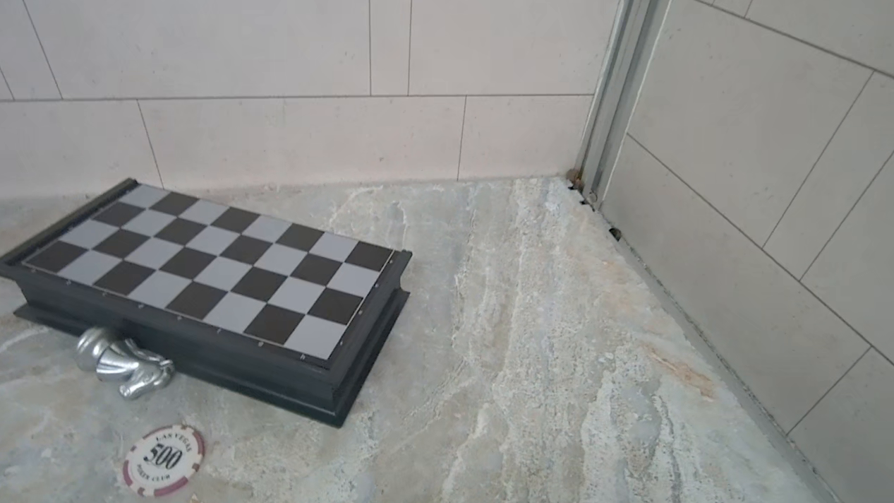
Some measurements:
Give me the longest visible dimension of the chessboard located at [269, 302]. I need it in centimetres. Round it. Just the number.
25
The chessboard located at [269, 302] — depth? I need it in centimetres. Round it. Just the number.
30
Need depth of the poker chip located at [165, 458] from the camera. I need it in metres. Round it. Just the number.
0.26
